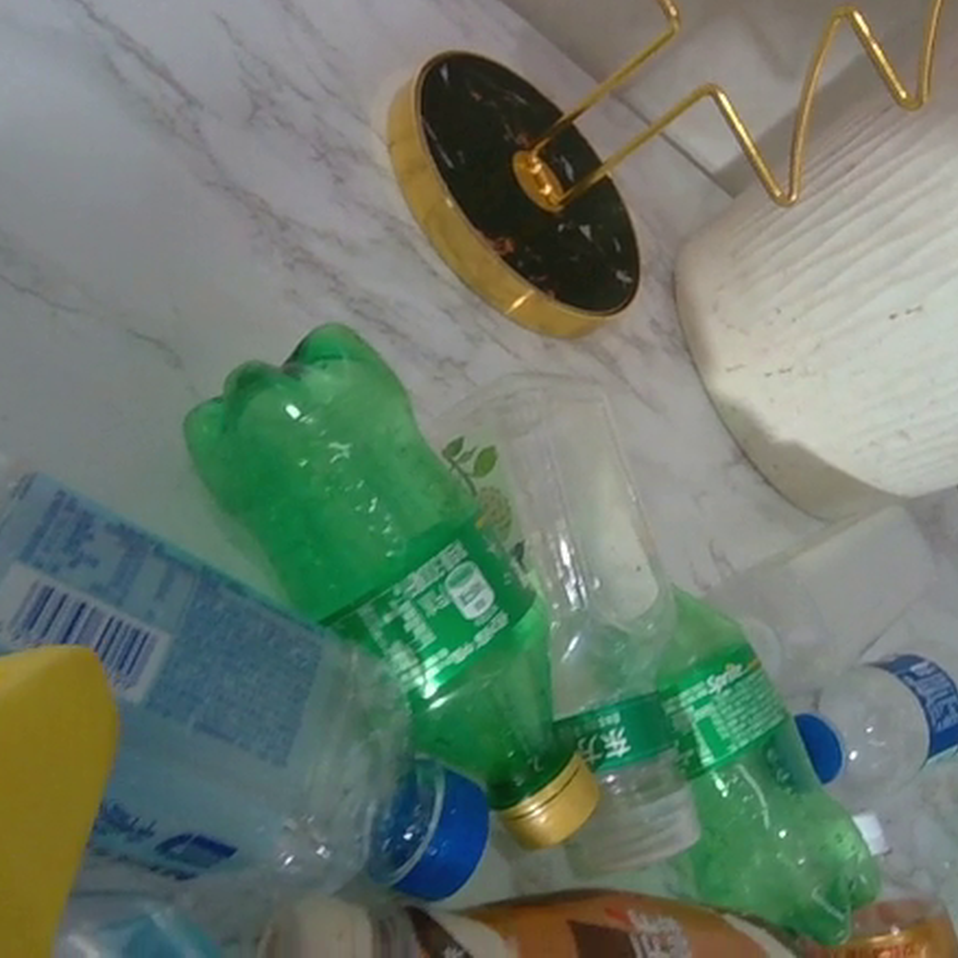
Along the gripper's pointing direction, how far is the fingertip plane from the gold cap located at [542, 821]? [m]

~0.087 meters

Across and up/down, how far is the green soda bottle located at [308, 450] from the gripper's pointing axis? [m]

0.064 meters to the left and 0.046 meters down

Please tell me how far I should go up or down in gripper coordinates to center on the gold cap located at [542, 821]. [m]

0.143 meters down

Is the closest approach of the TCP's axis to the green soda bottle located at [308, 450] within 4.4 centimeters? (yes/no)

No

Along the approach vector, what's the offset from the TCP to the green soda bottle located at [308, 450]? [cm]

~12.9 centimeters

